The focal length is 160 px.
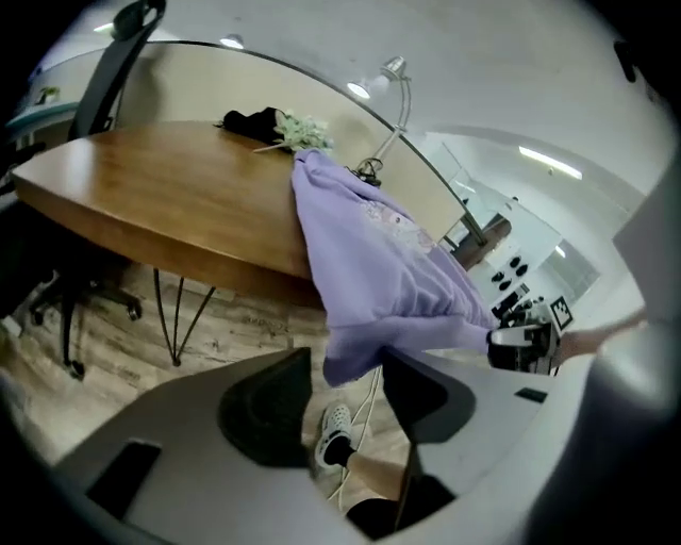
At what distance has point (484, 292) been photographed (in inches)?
92.75

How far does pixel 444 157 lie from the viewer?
2.698m

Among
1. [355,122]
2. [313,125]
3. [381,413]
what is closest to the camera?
[313,125]

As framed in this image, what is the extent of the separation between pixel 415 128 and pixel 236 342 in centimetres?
433.9

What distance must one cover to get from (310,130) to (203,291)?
81.4cm

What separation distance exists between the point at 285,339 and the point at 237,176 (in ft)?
2.639

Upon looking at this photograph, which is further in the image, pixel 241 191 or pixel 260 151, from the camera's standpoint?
pixel 260 151

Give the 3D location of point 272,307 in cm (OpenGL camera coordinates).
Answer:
(-40.1, -20.9, -85.6)

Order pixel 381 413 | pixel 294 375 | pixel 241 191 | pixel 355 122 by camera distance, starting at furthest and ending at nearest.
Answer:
1. pixel 381 413
2. pixel 355 122
3. pixel 241 191
4. pixel 294 375

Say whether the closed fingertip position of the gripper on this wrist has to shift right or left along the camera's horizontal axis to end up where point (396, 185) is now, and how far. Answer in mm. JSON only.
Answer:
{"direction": "right", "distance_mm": 221}

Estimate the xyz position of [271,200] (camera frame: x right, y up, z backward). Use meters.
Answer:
(-0.068, 0.066, -0.137)

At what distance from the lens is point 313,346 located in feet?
2.692

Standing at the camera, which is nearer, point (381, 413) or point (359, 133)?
point (359, 133)

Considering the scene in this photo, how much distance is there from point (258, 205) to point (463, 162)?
4.485 metres

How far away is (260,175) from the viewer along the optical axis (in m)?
0.165

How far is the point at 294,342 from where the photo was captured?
782 mm

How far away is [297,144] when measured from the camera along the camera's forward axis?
0.357 m

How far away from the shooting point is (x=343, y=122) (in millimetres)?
445

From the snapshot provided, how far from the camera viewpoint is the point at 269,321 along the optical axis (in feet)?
2.577

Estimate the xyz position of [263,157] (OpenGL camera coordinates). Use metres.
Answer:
(-0.142, 0.200, -0.232)

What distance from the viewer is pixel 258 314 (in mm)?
776

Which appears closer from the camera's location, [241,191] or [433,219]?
[241,191]

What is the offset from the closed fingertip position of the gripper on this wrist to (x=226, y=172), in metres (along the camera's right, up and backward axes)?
(-0.127, 0.153, -0.017)

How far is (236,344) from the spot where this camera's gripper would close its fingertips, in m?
0.761

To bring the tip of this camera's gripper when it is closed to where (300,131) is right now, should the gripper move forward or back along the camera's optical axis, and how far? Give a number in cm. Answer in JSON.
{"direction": "forward", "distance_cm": 23.9}

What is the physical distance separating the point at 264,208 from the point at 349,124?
1.888 ft

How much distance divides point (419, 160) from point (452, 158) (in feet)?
11.740
